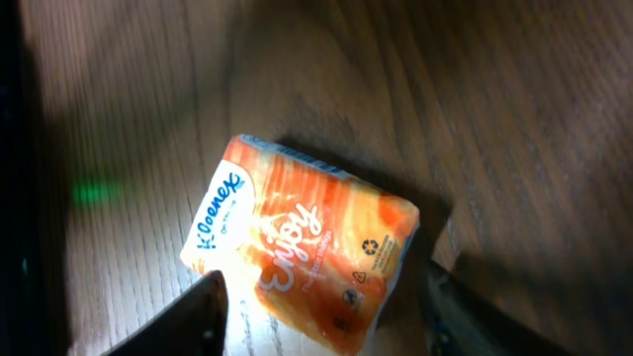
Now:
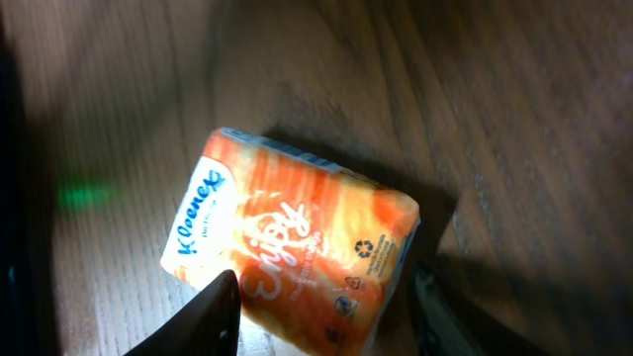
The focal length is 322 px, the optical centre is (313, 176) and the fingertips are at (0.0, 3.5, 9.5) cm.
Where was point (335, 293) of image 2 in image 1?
[343, 286]
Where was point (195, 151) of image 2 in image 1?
[210, 155]
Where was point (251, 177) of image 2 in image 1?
[269, 180]
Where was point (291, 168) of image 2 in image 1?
[305, 174]
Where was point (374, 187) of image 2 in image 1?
[379, 193]
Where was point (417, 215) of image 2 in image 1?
[417, 219]
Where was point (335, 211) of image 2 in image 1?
[345, 213]
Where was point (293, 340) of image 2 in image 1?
[303, 328]
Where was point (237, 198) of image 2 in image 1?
[255, 199]
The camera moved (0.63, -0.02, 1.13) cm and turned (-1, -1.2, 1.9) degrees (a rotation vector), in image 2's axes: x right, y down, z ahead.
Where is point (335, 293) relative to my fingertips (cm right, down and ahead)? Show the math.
Same point in image 1: (343, 286)
Lens distortion: small
Without the rotation = (343, 286) rotated by (1, 1.2, -1.9) degrees = (353, 279)
Shift in x = 353 - 335 = 18 px
Pixels from centre = 353 - 313 = 40 px
Depth = (focal length * move right - pixels from centre * move ahead) / shift = (322 * 0.63 - 40 * 1.13) / 18 = (202.86 - 45.2) / 18 = 157.66 / 18 = 8.8 cm
Right of the camera = (x - centre x) * depth / focal length = (335 - 313) * 8.8 / 322 = 0.6 cm
Down from the camera = (y - centre y) * depth / focal length = (293 - 176) * 8.8 / 322 = 3.2 cm
Offset = (right, down, depth) - fingertips = (0.6, 3.2, 8.8) - (0.0, 3.5, 9.5) = (0.6, -0.3, -0.7) cm
Would the fingertips close on that exact spot? yes
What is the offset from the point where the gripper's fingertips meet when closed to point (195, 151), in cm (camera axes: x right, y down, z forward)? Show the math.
Same point in image 1: (210, 155)
Lens distortion: small
Without the rotation = (210, 155) rotated by (1, 1.2, -1.9) degrees = (217, 153)
Shift in x = 217 - 195 = 22 px
Pixels from centre = 217 - 313 = -96 px
Depth = (focal length * move right - pixels from centre * move ahead) / shift = (322 * 0.63 - (-96) * 1.13) / 22 = (202.86 - (-108.48)) / 22 = 311.34 / 22 = 14.2 cm
Right of the camera = (x - centre x) * depth / focal length = (195 - 313) * 14.2 / 322 = -5.2 cm
Down from the camera = (y - centre y) * depth / focal length = (151 - 176) * 14.2 / 322 = -1.1 cm
Offset = (right, down, depth) - fingertips = (-5.2, -1.1, 14.2) - (0.0, 3.5, 9.5) = (-5.2, -4.6, 4.7) cm
Would the fingertips close on that exact spot? no
